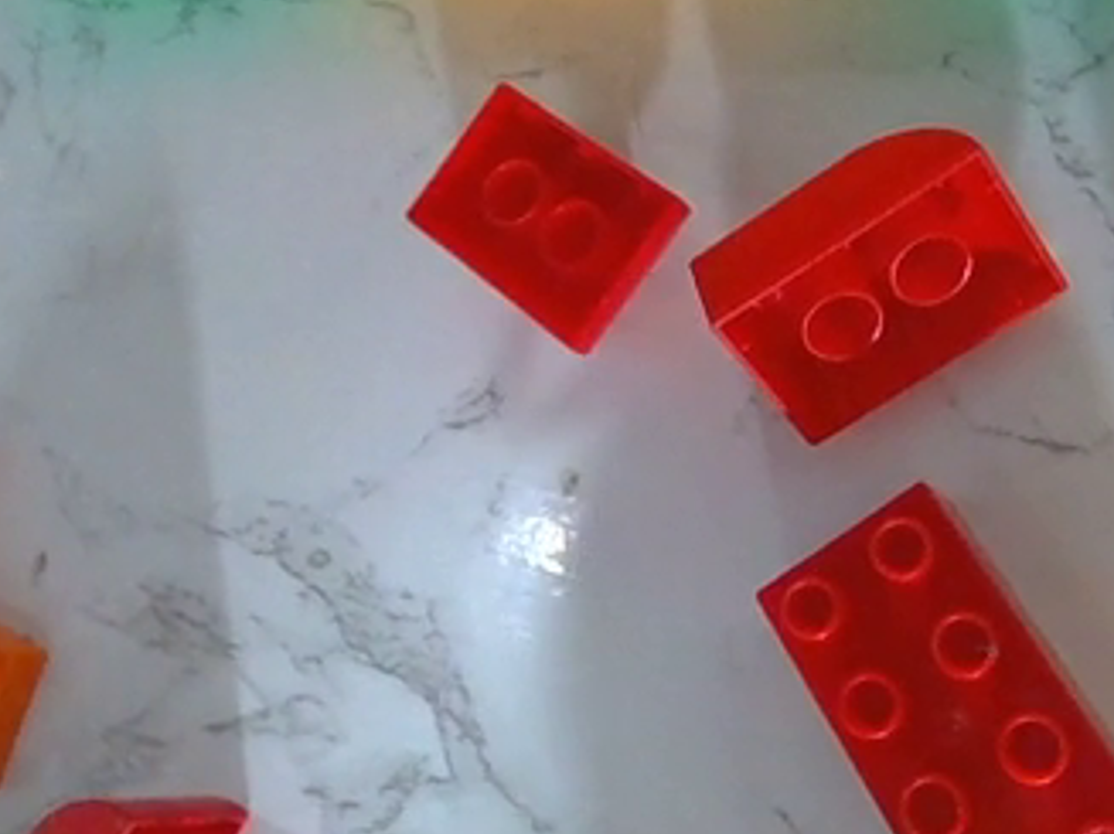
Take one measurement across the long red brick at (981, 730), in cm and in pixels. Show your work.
Real size ≈ 3.1 cm
Endpoints: (872, 796), (1065, 680)
Size in the image = sqrt((1065 - 872)^2 + (796 - 680)^2) = 225 px
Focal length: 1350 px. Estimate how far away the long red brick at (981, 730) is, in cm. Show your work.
Depth = focal length * real size / size in the image = 1350 * 3.1 / 225 = 18.6 cm
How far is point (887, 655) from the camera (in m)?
0.193
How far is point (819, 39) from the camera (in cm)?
25.1
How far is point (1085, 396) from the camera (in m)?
0.211
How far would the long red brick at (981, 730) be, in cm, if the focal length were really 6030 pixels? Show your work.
Depth = focal length * real size / size in the image = 6030 * 3.1 / 225 = 83.1 cm
